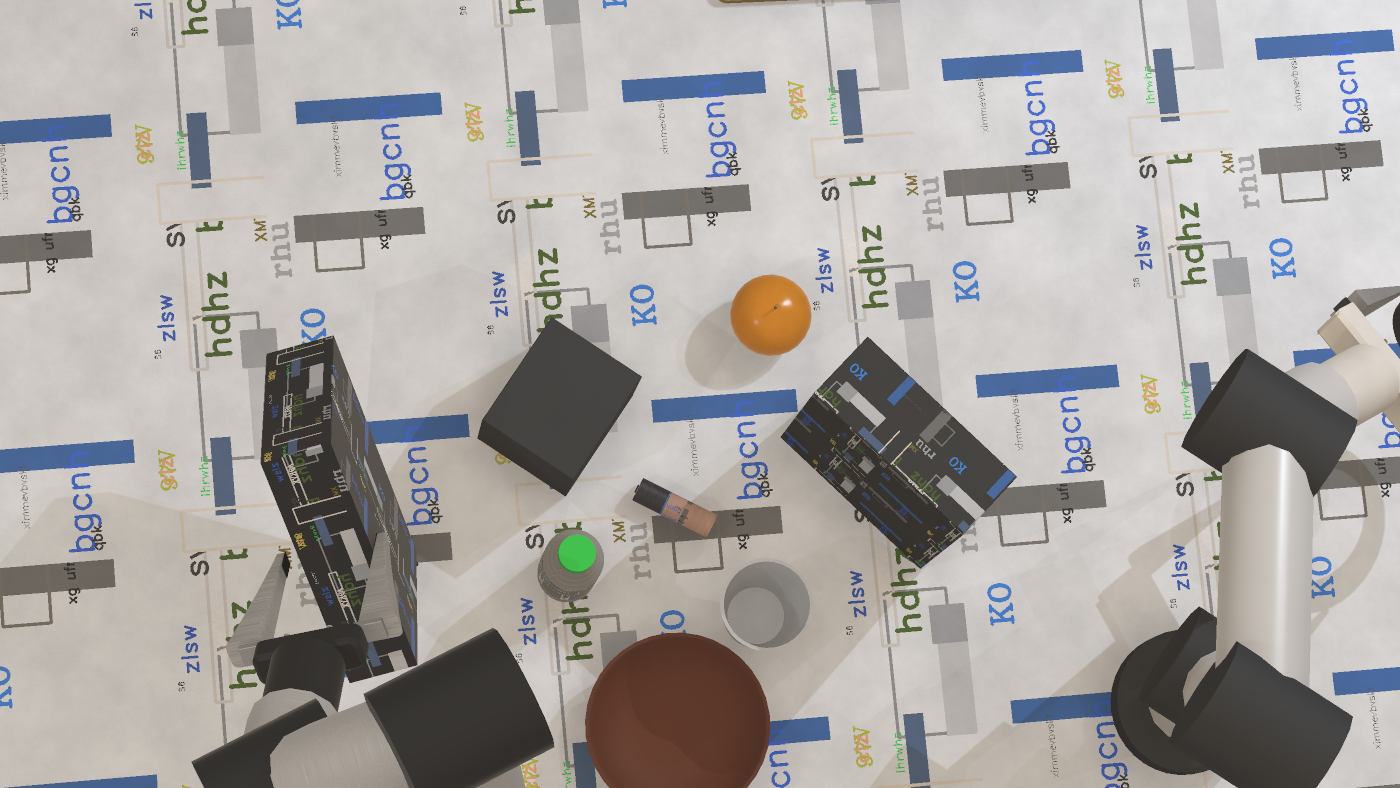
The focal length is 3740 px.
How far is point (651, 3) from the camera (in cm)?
322.9
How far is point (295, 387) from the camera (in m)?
2.942
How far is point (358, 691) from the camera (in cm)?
310.2
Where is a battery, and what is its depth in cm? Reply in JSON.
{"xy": [674, 507], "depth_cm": 313.4}
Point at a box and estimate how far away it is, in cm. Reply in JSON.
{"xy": [558, 406], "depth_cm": 306.4}
